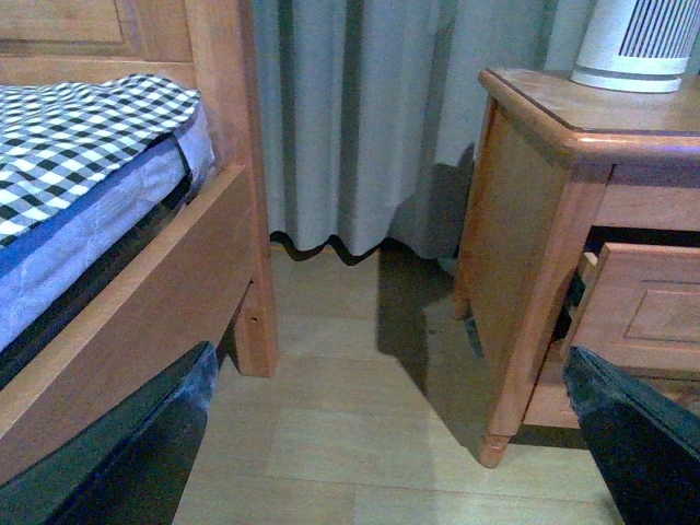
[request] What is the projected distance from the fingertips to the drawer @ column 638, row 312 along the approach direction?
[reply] Roughly 28.2 cm ahead of the tips.
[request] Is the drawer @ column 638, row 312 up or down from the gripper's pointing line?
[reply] The gripper should go down.
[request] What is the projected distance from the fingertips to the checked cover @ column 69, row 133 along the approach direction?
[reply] Roughly 26.1 cm ahead of the tips.
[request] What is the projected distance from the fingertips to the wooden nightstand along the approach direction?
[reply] Roughly 30.3 cm ahead of the tips.
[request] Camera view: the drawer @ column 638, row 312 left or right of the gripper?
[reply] Right.
